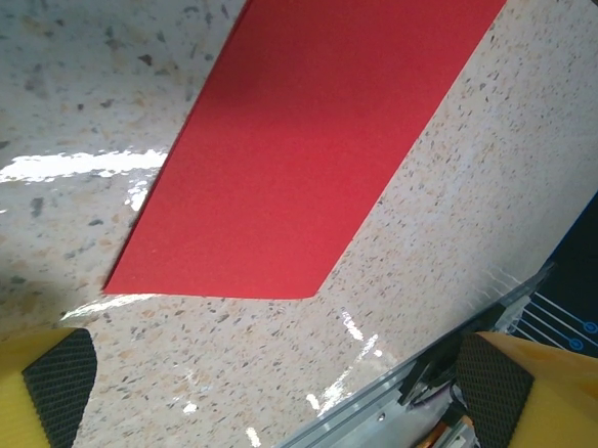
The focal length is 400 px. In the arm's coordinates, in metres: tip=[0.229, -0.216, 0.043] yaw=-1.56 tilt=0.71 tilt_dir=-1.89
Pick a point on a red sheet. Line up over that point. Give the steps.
Red sheet: pixel (344, 53)
Where the gripper would land: (200, 262)
Offset right in the image: about 0.051 m
Offset up in the image: about 0.048 m
Image right, in the arm's axes = (cos(yaw), sin(yaw)) = (cos(-1.56), sin(-1.56)) = (0.011, -1.000)
Image up, in the arm's axes = (-sin(yaw), cos(yaw)) = (1.000, 0.011)
Move = offset right * image right + offset up * image up = 0.051 * (0.011, -1.000) + 0.048 * (1.000, 0.011) = (0.049, -0.050) m
Goal = tip + move = (0.229, -0.216) + (0.049, -0.050) = (0.278, -0.266) m
Length of the move = sqrt(0.049^2 + (-0.050)^2) = 0.070 m
Already lined up (within 0.02 m)? 0.070 >= 0.02, so no
